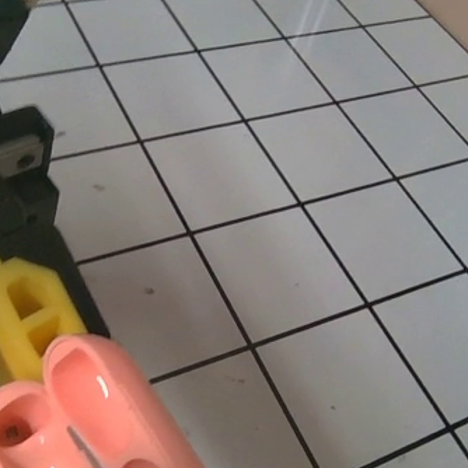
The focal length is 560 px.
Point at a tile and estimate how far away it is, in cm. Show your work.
Position in the image: (358, 407)
Edges: (317, 327), (385, 454)
Apparent span = sqrt((385 - 317)^2 + (454 - 327)^2) = 144 px
Real span: about 9.4 cm
Distance = focal length * real span / apparent span = 560 * 9.4 / 144 = 36.6 cm
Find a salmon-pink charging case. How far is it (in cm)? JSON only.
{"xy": [97, 397], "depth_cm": 12.2}
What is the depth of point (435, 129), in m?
0.521
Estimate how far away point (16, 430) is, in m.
0.131
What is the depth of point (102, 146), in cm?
45.0
